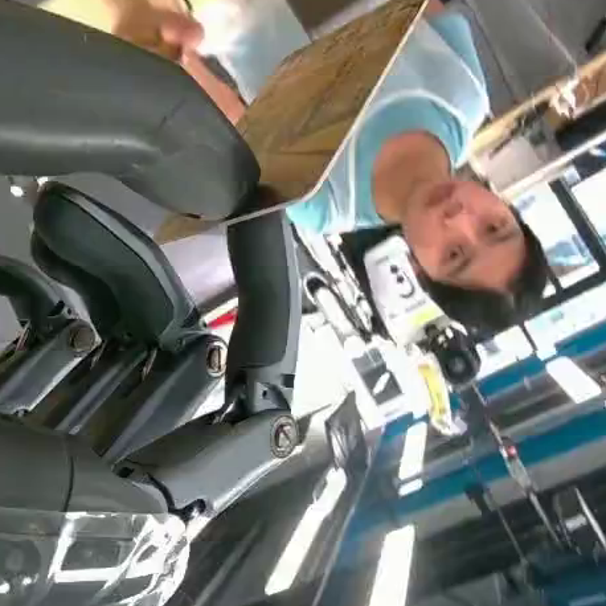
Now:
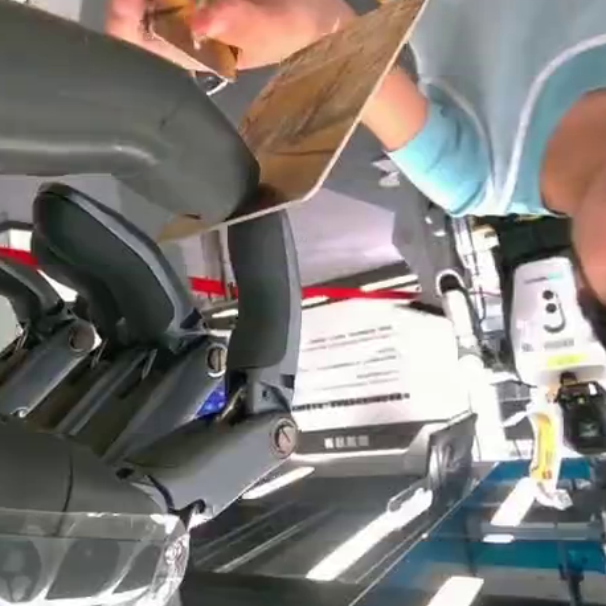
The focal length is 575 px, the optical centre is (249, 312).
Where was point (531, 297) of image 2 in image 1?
[382, 274]
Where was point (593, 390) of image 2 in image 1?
[450, 334]
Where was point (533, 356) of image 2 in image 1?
[400, 320]
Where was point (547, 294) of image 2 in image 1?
[393, 269]
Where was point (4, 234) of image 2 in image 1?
out of view
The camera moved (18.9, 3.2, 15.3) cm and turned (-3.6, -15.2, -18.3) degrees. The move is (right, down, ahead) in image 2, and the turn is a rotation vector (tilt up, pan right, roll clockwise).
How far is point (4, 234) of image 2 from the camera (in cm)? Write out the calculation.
Same point in image 1: out of view, so can't triangulate
Estimated depth ≈ 347.0 cm
